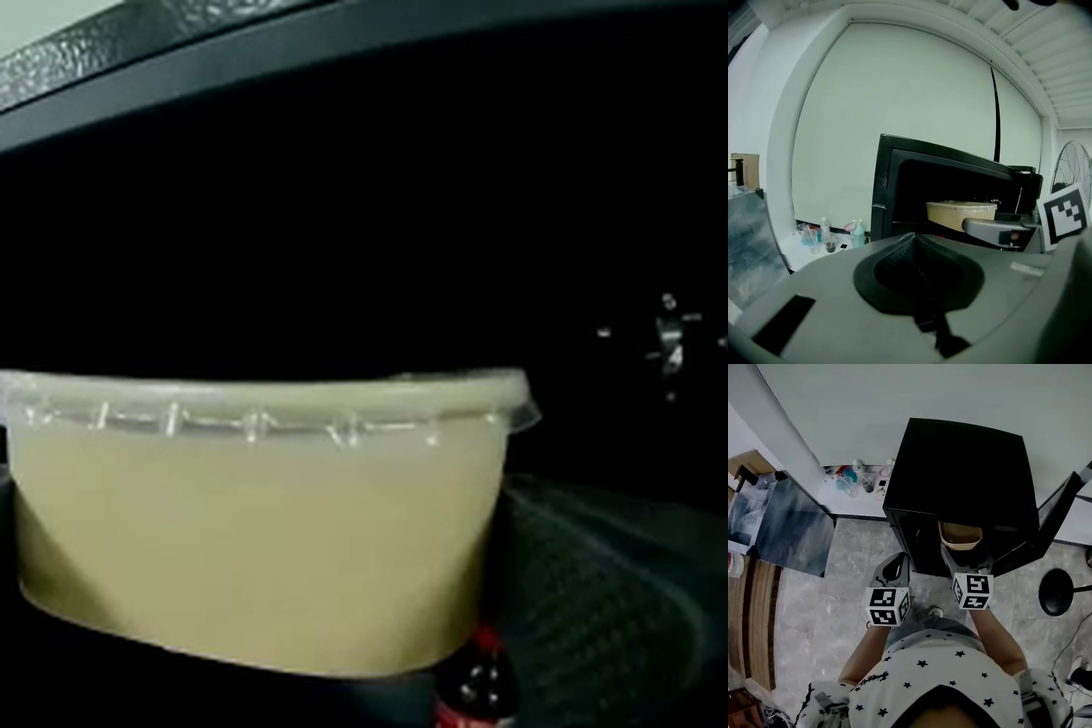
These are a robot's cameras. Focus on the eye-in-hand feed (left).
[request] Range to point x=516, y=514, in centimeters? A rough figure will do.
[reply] Roughly 10 centimeters
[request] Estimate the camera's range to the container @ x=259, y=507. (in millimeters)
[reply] Roughly 87 millimeters
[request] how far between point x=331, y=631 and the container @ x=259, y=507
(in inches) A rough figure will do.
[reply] Roughly 1 inch
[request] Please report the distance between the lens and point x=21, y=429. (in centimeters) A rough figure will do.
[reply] Roughly 9 centimeters
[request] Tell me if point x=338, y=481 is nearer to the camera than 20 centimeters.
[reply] Yep
